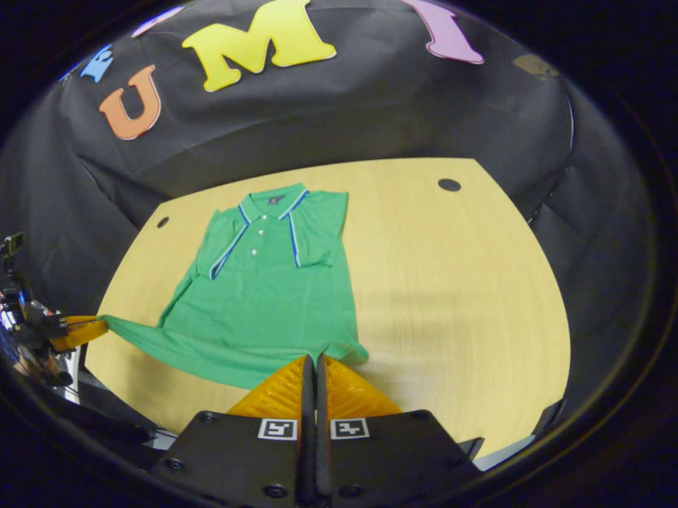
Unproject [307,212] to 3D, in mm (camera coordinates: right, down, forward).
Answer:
(-64, -97, 460)

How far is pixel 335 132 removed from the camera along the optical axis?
505 mm

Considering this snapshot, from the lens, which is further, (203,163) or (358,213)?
(203,163)

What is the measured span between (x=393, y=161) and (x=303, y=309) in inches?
19.39

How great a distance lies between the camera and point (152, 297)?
0.370 metres

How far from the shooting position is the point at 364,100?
418 millimetres

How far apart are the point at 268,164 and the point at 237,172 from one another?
10.9 cm

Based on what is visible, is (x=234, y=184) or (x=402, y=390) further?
(x=234, y=184)

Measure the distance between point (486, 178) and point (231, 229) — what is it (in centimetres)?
64.7

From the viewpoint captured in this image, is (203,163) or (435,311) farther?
(203,163)

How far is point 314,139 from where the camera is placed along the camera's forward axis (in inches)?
20.57

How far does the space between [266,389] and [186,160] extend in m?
0.749

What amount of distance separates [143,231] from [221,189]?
34.7 centimetres

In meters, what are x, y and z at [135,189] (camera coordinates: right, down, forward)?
(-0.724, -0.281, 0.543)

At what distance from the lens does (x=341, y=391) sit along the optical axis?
0.315 feet

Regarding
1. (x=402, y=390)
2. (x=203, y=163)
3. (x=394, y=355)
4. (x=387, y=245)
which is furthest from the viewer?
(x=203, y=163)

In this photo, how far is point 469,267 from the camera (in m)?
0.319

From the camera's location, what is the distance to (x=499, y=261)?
0.313m

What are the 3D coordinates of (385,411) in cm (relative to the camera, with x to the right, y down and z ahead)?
(2.4, 7.9, 7.6)

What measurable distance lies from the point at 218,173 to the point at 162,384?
0.665 metres

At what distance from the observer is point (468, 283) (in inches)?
11.85

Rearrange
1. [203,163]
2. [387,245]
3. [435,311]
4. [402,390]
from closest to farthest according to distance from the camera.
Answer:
1. [402,390]
2. [435,311]
3. [387,245]
4. [203,163]

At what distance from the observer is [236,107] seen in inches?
16.45
